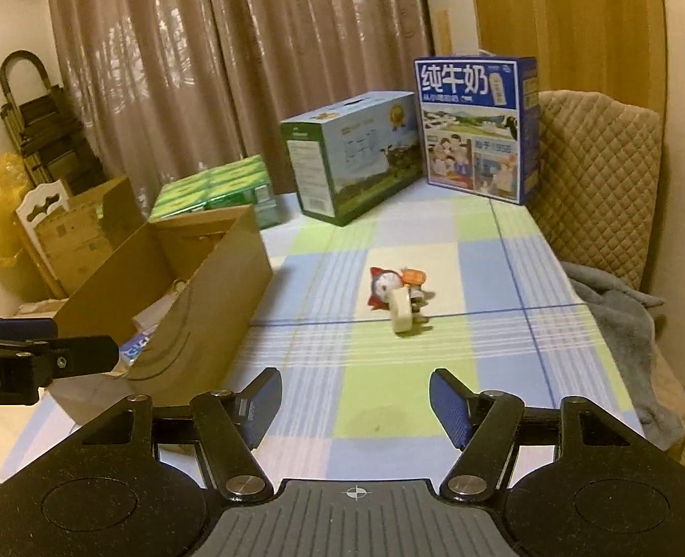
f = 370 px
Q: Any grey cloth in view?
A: yep
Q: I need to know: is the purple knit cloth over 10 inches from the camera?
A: purple knit cloth not visible
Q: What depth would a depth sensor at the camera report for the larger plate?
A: not in view
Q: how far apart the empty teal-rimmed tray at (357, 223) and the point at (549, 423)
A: not in view
